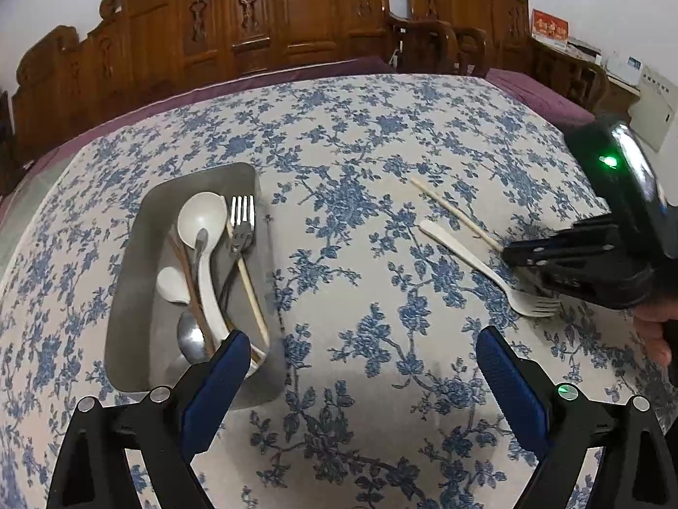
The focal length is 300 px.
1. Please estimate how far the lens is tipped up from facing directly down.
approximately 40°
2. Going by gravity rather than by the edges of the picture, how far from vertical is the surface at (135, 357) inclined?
approximately 1°
